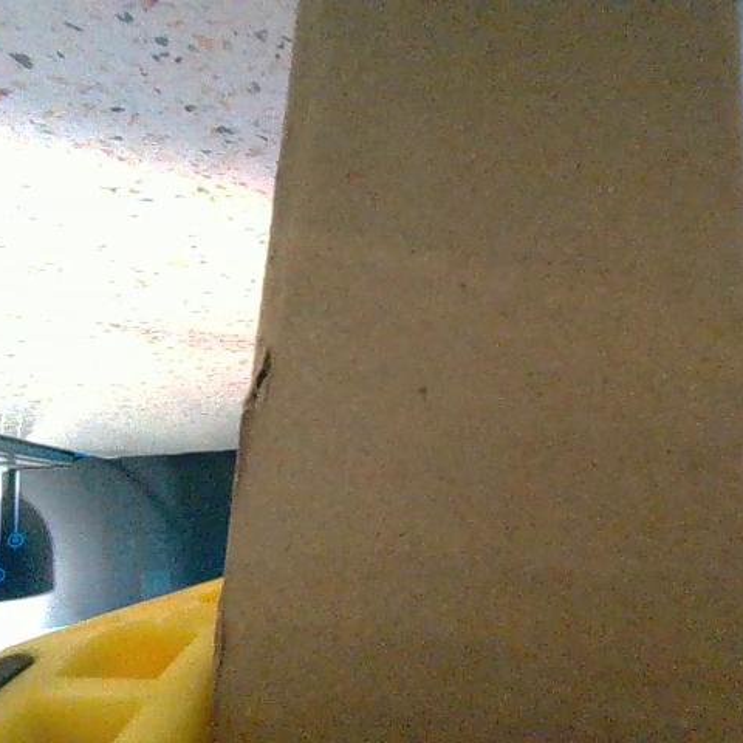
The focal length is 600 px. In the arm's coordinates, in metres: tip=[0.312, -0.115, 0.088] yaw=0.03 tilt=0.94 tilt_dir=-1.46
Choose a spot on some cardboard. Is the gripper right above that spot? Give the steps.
Cardboard: at (491, 540)
Spot straight below the gripper: (405, 122)
Gap right in the image ≈ 0.004 m
Gap up in the image ≈ 0.043 m, ignoring height (the point only appears below the landing spot because of the viewpoint)
Image right, in the arm's axes = (cos(yaw), sin(yaw)) = (cos(0.03), sin(0.03)) = (1.000, 0.030)
Image up, in the arm's axes = (-sin(yaw), cos(yaw)) = (-0.030, 1.000)
Move = gap right × image right + gap up × image up = 0.004 × (1.000, 0.030) + 0.043 × (-0.030, 1.000) = (0.003, 0.043) m
Target = tip + move = (0.312, -0.115) + (0.003, 0.043) = (0.315, -0.072) m
Length of the move = √(0.003² + 0.043²) = 0.043 m
Lined up (within 0.02 m)? 0.043 ≥ 0.02, so no
